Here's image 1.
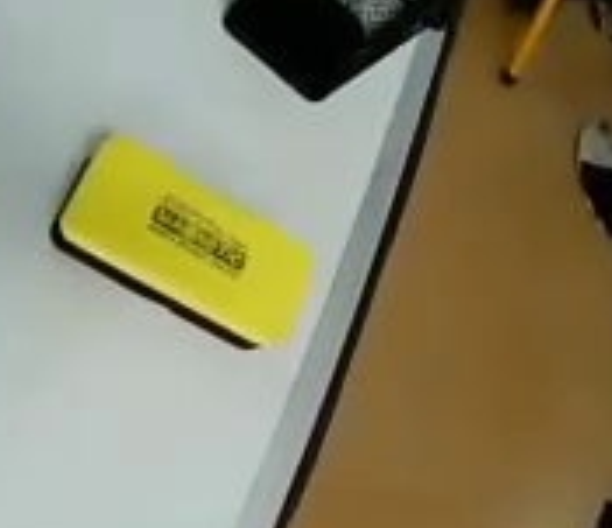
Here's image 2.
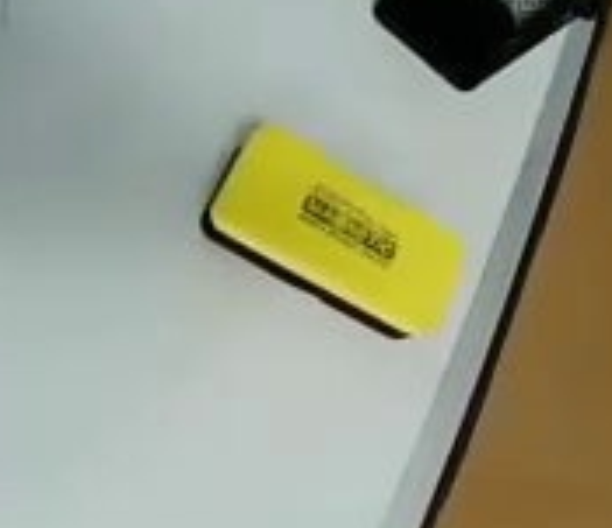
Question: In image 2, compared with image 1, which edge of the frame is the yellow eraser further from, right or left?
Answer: Left.

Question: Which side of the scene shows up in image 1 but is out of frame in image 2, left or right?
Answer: Right.

